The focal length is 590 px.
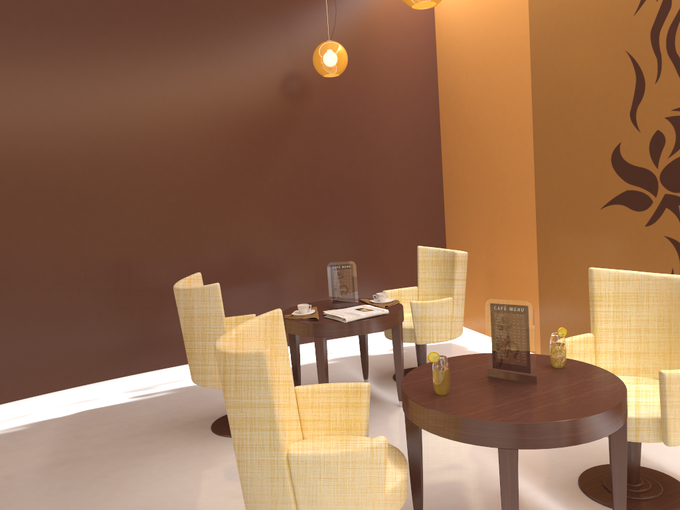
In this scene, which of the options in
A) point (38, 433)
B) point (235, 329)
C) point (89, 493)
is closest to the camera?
point (235, 329)

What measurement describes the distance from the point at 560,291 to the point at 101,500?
3339mm

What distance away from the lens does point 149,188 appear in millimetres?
4958

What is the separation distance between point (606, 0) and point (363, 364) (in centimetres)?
301

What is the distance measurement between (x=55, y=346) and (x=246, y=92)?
266 centimetres

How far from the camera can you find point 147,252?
196 inches

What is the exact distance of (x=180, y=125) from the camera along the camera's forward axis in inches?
199

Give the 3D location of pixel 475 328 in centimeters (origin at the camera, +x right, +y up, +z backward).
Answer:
(131, -71, -566)

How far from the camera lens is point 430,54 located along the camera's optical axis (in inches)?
231

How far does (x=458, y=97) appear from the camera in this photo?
18.3 feet

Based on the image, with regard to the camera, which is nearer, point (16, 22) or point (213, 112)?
point (16, 22)

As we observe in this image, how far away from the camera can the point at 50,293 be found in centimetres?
460

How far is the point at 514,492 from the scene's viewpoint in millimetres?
2016

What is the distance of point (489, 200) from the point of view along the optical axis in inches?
205

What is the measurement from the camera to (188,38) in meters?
5.04

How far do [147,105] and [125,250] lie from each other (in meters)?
1.22

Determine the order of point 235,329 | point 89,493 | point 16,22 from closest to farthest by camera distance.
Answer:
1. point 235,329
2. point 89,493
3. point 16,22

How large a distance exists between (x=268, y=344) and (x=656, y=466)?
2.11 meters

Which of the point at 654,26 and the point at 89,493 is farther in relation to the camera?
the point at 654,26

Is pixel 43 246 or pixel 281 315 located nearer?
pixel 281 315

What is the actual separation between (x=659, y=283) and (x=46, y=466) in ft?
11.7

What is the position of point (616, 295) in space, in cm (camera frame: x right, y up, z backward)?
(143, -21, -305)

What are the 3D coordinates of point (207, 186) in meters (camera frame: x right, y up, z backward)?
(-1.17, 0.61, -5.18)
